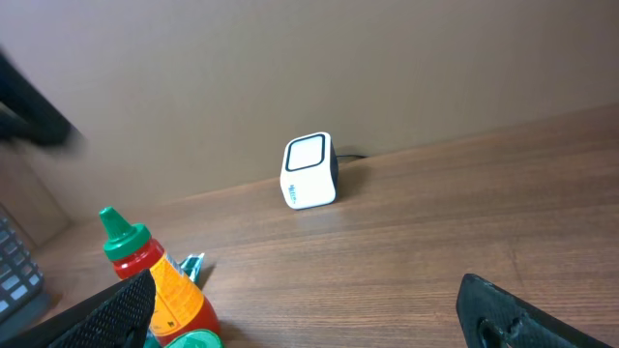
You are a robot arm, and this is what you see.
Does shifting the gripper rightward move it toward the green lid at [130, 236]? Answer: No.
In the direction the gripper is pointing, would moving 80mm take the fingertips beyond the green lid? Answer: No.
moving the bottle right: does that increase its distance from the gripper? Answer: No.
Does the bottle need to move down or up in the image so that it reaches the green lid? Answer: Up.
